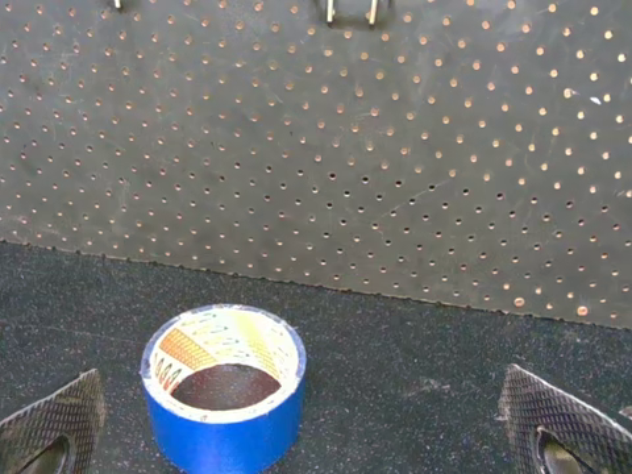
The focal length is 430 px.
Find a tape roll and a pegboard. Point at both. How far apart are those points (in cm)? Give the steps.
Tape roll: pixel (224, 350), depth ≈ 29.3 cm
Pegboard: pixel (456, 156), depth ≈ 32.0 cm
Gap in the image plane ≈ 21.7 cm
Depth gap = 32.0 - 29.3 = 2.7 cm
Straight-line distance = √(gap in the image plane² + depth gap²) = √(21.7² + 2.7²) = 21.9 cm
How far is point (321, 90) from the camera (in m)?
0.315
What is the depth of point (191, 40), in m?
0.313
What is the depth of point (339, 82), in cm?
31.1
